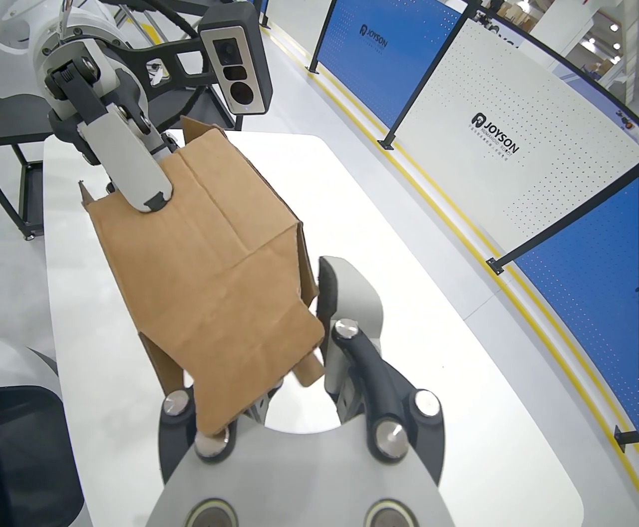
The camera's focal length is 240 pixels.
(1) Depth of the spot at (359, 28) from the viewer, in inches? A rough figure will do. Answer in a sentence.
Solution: The camera sees the spot at (359, 28) at a depth of 80 inches.
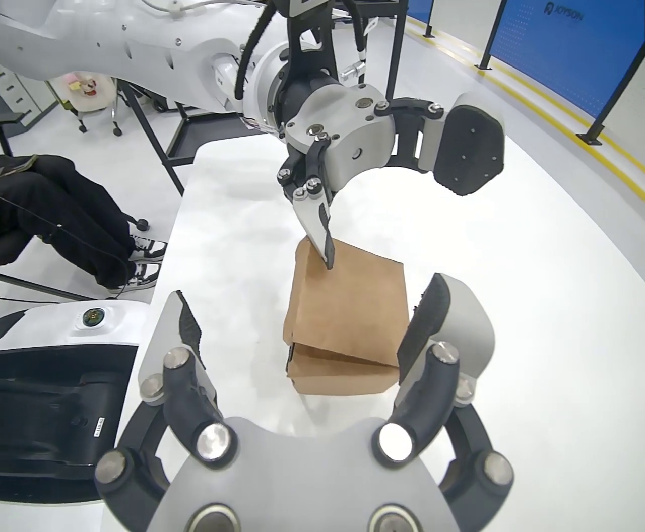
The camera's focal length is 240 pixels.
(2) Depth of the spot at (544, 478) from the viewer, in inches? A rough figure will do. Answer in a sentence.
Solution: The camera sees the spot at (544, 478) at a depth of 7 inches.
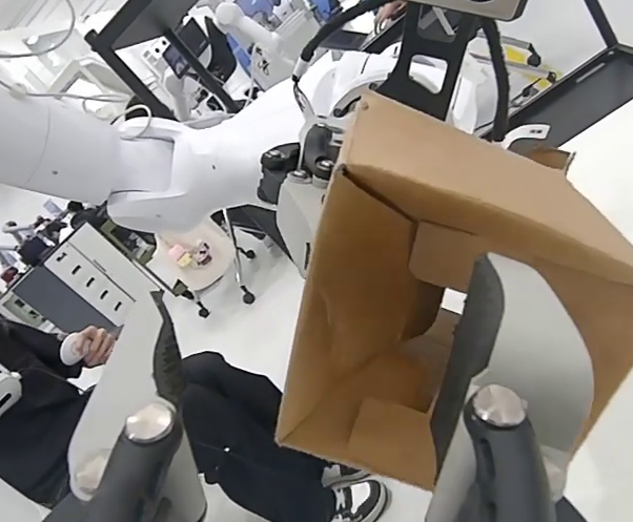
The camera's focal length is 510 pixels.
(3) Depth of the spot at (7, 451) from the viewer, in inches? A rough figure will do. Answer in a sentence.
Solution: The camera sees the spot at (7, 451) at a depth of 37 inches.
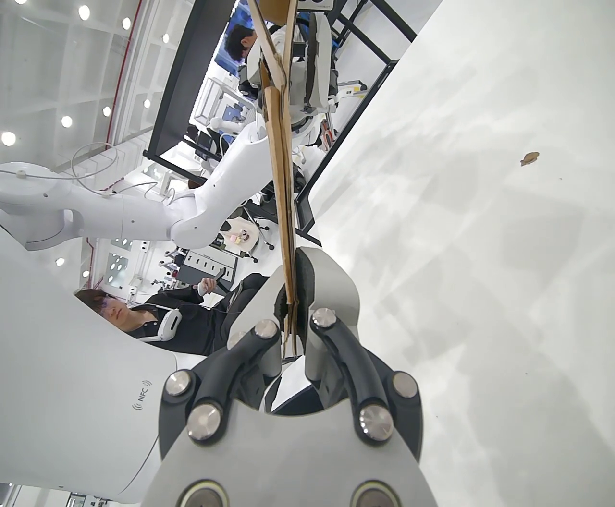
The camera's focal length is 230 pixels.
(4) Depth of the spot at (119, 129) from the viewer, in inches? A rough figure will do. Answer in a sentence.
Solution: The camera sees the spot at (119, 129) at a depth of 174 inches.
